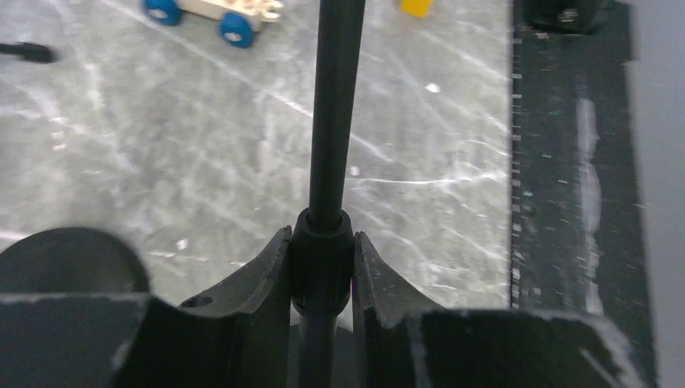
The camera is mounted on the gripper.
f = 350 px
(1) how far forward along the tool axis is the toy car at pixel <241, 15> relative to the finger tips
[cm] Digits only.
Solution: 20.6
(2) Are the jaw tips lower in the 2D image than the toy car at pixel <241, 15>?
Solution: Yes
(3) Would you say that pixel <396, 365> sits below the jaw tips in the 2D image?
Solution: Yes
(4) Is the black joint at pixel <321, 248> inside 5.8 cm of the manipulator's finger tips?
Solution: Yes
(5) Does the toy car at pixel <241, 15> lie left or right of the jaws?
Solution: left
